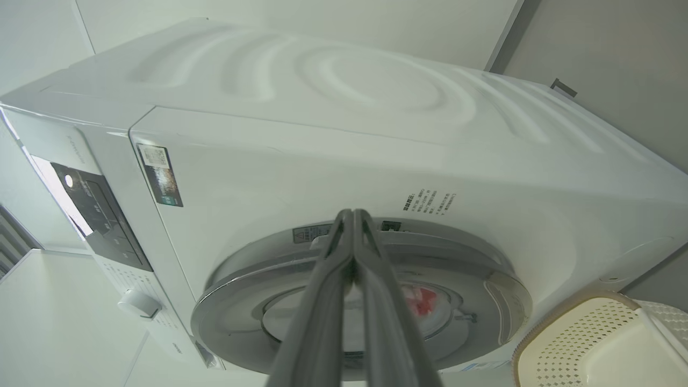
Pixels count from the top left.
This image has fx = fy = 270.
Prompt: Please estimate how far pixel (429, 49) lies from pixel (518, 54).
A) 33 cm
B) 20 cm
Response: B

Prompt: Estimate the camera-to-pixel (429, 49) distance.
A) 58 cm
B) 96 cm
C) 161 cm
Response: A

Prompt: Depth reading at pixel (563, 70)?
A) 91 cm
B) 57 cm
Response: B

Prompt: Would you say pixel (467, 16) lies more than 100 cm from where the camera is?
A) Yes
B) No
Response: B

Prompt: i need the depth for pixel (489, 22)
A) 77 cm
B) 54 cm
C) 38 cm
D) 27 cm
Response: B

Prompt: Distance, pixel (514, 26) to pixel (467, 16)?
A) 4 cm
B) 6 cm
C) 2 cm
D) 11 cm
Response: D

